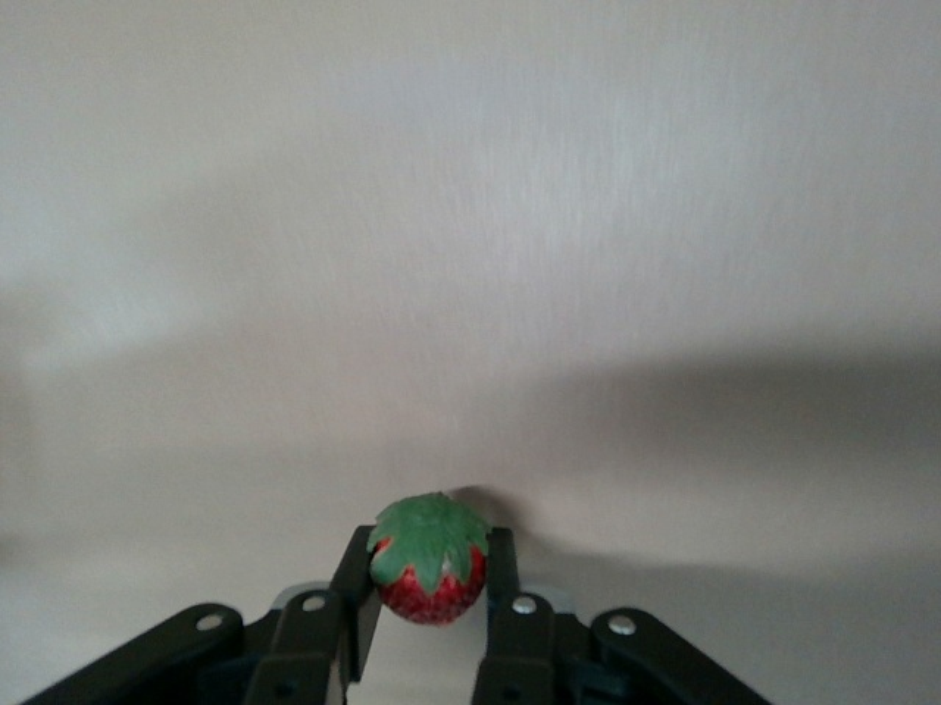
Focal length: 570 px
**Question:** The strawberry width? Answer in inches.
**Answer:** 1.1

